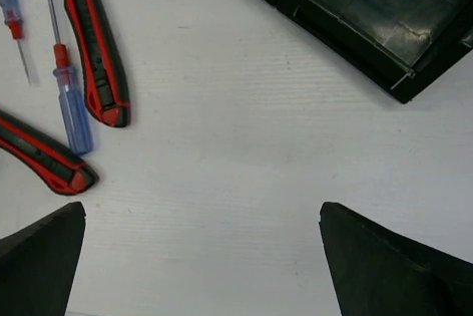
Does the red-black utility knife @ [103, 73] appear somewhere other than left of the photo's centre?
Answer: no
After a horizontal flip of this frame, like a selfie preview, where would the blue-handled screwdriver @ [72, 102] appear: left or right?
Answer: right
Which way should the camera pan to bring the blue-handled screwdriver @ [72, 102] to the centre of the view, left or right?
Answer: left
